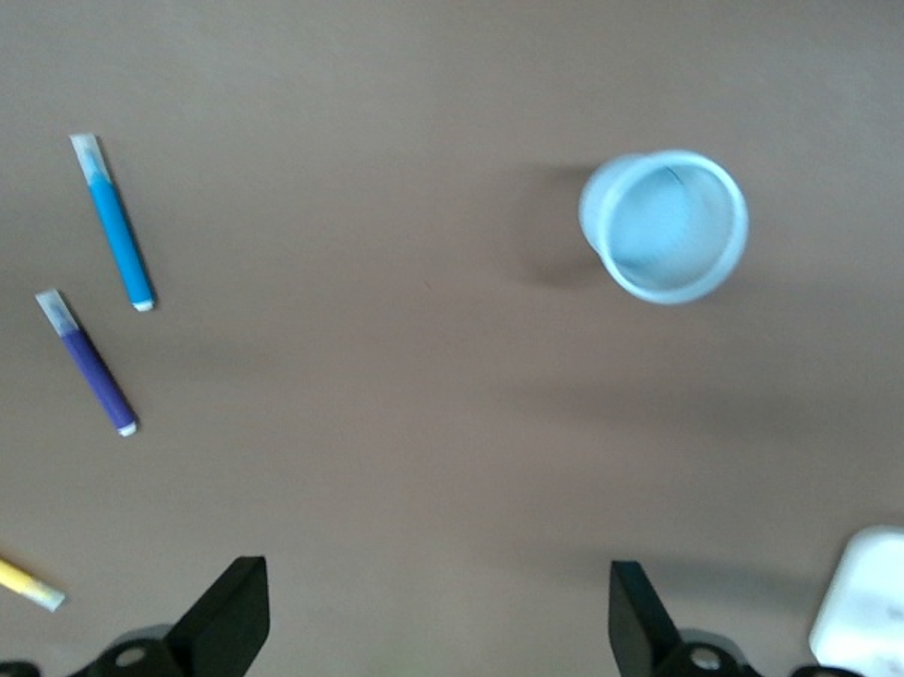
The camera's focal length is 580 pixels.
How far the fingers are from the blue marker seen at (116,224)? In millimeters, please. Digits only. 423
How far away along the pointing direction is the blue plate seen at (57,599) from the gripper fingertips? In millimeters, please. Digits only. no blue plate in view
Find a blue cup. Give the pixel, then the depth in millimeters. (664,225), 445 mm
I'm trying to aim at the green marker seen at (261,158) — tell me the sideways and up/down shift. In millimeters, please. can't see any green marker
